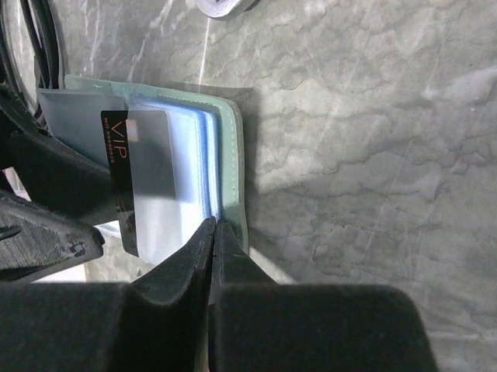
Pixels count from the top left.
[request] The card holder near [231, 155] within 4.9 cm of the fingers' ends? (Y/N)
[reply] Y
